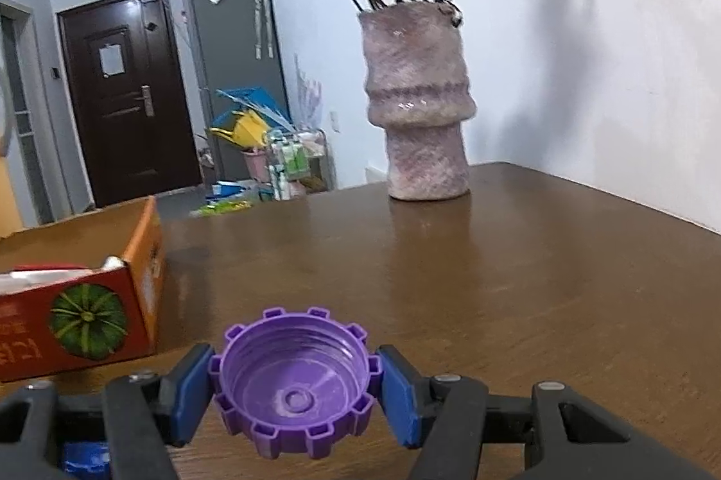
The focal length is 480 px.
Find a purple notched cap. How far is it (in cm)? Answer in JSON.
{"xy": [294, 389], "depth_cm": 13.6}
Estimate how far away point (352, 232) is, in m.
0.501
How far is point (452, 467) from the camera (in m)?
0.063
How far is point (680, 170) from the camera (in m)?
0.372
